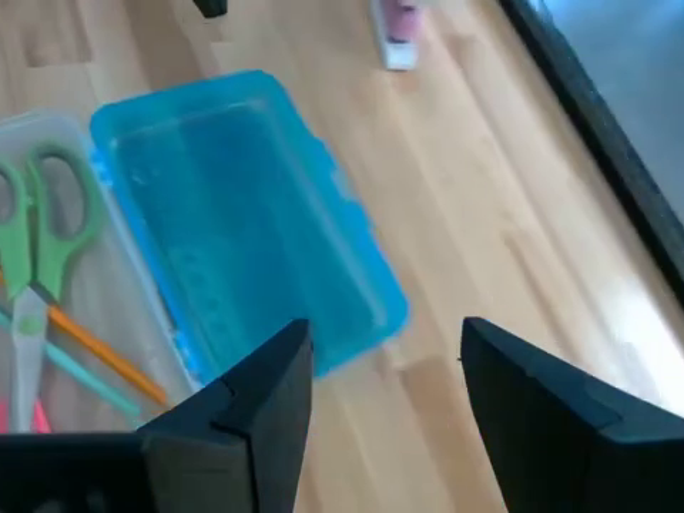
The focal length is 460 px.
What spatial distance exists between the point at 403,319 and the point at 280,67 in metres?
0.234

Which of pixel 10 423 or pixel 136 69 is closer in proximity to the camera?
pixel 10 423

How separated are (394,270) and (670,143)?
2.101 meters

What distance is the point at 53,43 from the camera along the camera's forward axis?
34.7 centimetres

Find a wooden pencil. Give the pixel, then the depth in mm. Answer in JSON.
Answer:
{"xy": [76, 331], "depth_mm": 271}

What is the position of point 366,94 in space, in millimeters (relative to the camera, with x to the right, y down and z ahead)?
(22, -141, 405)

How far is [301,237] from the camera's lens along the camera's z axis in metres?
0.334

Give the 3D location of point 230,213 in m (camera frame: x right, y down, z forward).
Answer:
(-0.078, -0.030, 0.328)

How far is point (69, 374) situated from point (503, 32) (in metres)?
0.499

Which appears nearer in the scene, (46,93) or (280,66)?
(46,93)

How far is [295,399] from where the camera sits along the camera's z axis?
0.267 ft

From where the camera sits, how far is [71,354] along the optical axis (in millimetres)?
271

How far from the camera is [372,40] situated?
43.3 centimetres

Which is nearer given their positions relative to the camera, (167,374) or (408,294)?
(167,374)

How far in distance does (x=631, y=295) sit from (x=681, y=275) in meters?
0.054

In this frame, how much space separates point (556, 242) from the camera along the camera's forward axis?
1.310 feet

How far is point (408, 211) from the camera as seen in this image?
14.61 inches

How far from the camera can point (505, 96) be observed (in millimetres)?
451
